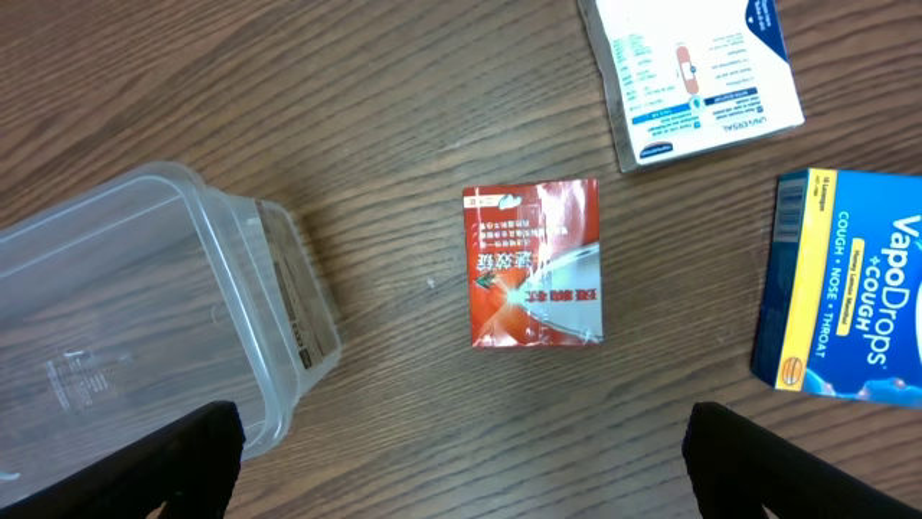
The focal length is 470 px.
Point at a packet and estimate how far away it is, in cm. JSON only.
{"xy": [533, 263], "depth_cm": 24.5}
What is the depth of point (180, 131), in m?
0.300
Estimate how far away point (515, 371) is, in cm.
28.2
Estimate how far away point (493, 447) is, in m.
0.287
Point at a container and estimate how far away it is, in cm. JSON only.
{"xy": [281, 325], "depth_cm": 22.0}
